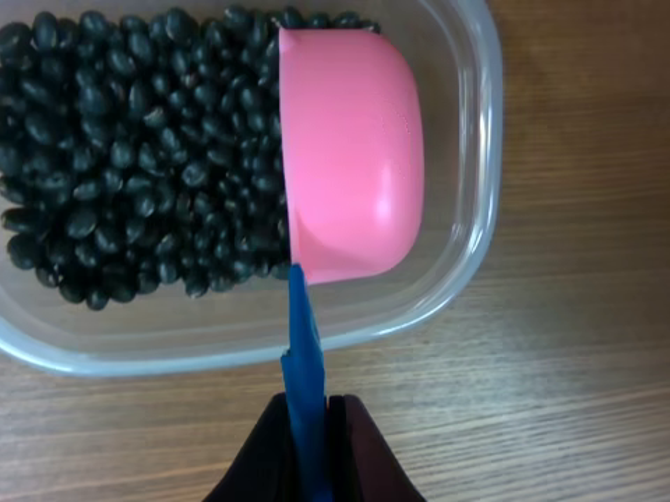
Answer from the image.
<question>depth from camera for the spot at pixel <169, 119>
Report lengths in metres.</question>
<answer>0.143</answer>
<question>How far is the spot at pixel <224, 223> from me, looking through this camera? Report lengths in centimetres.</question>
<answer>15.6</answer>
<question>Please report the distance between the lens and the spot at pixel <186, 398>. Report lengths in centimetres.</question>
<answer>22.0</answer>
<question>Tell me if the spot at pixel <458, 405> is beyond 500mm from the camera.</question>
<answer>no</answer>
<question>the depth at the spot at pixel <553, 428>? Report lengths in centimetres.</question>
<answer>27.6</answer>
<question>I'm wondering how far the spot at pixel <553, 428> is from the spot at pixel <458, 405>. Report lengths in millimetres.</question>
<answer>69</answer>
